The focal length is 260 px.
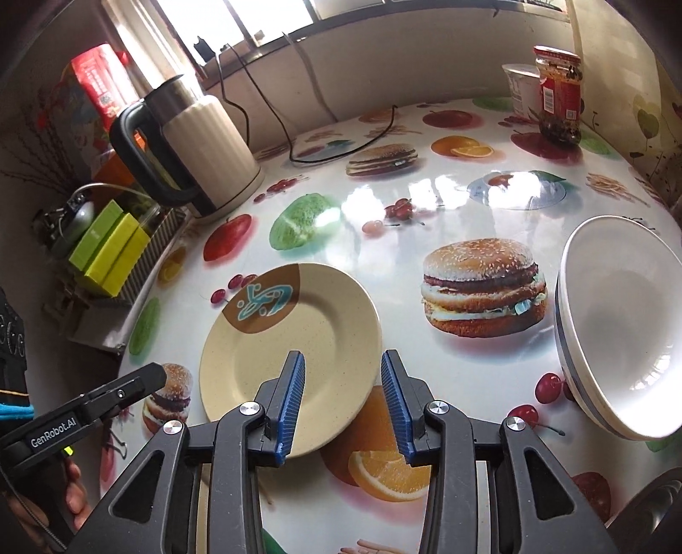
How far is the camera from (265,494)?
132 millimetres

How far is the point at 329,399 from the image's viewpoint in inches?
5.77

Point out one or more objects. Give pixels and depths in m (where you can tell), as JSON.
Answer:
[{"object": "red-lidded jar", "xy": [559, 98]}, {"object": "cream electric kettle", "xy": [196, 145], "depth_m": 0.283}]

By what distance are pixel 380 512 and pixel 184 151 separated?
17.01 inches

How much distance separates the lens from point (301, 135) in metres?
0.47

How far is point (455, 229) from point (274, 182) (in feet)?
0.94

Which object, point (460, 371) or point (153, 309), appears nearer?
point (460, 371)

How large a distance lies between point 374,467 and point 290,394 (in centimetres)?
8.6

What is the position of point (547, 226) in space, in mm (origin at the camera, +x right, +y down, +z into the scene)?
(175, -54, 167)

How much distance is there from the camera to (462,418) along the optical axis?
6.7 cm

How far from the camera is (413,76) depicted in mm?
363

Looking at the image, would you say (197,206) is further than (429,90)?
No

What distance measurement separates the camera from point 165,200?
273 mm

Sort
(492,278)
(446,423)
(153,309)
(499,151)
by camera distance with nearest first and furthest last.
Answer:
1. (446,423)
2. (492,278)
3. (499,151)
4. (153,309)

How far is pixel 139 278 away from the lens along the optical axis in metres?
0.37

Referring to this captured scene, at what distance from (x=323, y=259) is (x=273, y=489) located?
191 mm

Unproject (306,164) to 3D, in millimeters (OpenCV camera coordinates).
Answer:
(-53, -193, 370)

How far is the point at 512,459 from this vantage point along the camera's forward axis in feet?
0.16
